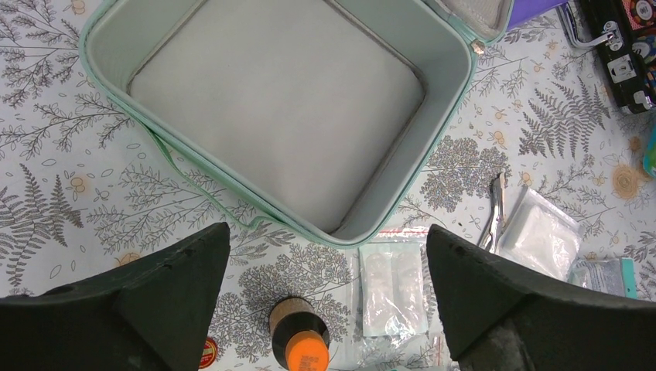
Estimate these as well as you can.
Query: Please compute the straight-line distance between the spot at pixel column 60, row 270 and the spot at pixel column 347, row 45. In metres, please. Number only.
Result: 0.333
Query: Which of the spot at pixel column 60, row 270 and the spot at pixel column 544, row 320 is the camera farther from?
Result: spot at pixel column 60, row 270
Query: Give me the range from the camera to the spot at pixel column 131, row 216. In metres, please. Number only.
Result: 0.291
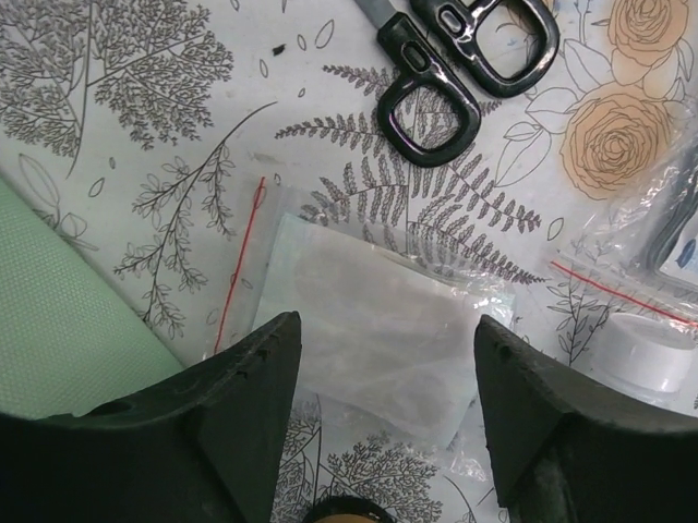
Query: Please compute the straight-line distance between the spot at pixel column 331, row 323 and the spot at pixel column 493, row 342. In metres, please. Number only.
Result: 0.080
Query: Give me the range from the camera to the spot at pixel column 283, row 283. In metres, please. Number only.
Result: 0.182
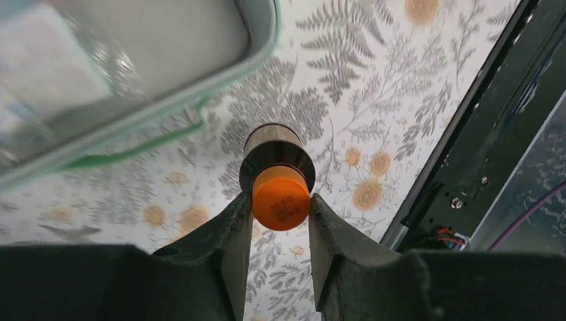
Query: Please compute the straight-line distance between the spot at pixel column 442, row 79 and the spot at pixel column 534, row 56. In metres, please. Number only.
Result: 0.137
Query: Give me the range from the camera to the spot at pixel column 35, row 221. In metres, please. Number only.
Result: 0.258
